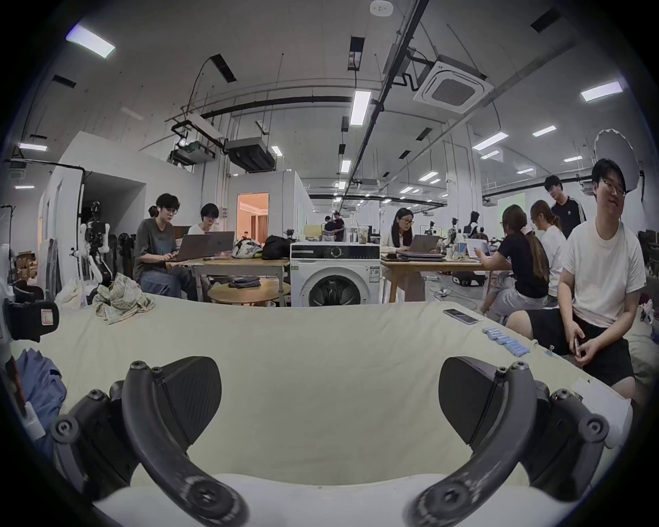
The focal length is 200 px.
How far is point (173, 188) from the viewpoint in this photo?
3973 mm

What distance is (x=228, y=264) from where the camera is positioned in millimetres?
1167

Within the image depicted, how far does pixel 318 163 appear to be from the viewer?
7.398m

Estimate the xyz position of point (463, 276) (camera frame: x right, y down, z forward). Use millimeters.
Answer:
(2650, 249, 3272)

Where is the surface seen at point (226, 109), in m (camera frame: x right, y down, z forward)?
(-2.126, -3.190, 2.821)

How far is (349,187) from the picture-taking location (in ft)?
25.425

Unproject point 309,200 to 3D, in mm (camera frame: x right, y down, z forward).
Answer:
(-841, -2637, 7802)

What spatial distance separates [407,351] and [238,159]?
5.788 metres

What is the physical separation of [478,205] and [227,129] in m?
8.158

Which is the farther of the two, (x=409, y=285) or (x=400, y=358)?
(x=409, y=285)

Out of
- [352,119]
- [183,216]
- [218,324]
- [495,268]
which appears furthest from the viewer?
[183,216]

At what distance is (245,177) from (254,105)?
3089 mm

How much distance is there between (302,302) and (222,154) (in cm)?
614.2

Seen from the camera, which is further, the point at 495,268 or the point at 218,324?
the point at 495,268

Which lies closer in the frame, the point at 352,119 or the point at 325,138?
the point at 352,119

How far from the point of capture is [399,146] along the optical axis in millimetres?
6915

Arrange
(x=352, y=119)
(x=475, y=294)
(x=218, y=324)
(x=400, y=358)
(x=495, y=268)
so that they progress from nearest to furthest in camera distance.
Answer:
1. (x=400, y=358)
2. (x=218, y=324)
3. (x=495, y=268)
4. (x=475, y=294)
5. (x=352, y=119)

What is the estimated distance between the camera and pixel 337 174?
25.039ft

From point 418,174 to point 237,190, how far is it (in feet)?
23.094

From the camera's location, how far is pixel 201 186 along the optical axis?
492.1 centimetres

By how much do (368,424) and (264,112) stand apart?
7.028 meters

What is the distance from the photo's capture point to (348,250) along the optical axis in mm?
1212

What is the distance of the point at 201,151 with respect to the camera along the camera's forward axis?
408.1cm
